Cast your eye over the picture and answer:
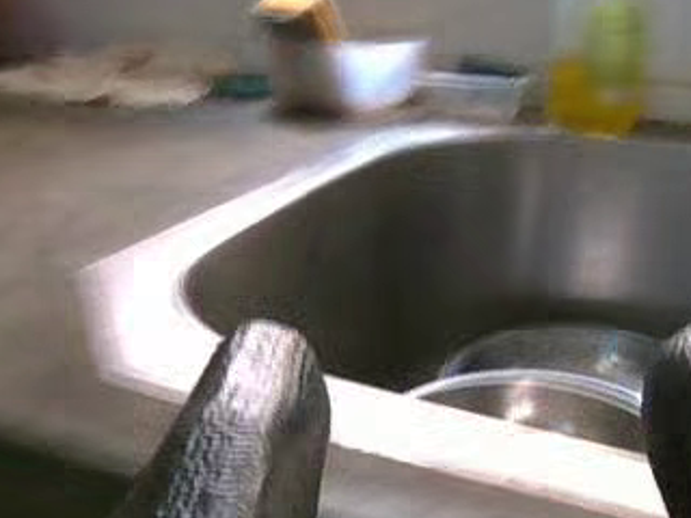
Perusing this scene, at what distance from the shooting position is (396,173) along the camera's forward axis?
0.588 metres

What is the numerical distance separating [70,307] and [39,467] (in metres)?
0.097

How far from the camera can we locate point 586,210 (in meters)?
0.654

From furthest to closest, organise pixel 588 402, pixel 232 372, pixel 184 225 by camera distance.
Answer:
pixel 588 402 > pixel 184 225 > pixel 232 372

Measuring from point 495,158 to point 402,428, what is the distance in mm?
424

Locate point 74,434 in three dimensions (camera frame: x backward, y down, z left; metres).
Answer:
(-0.248, 0.049, 0.075)

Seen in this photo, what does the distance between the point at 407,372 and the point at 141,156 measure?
0.744ft

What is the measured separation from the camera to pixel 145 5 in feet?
2.920

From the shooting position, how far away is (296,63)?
0.688 m

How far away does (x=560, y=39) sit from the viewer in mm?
656

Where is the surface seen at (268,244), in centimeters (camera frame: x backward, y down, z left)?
(-45.9, -0.7, 3.9)

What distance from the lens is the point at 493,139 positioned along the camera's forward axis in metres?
0.642

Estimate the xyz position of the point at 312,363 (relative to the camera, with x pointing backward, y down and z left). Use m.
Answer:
(-0.096, 0.011, 0.003)

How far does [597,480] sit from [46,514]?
15.3cm

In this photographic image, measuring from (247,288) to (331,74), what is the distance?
28.8cm

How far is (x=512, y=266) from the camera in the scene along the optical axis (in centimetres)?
65.7

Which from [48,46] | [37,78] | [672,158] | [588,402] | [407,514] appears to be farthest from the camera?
[48,46]

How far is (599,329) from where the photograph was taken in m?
0.654

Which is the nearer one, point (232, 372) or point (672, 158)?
point (232, 372)

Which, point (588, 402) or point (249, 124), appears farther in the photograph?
point (249, 124)

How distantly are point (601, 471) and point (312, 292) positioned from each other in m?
0.291

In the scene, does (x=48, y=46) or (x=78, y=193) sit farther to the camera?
(x=48, y=46)

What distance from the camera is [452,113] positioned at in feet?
2.233
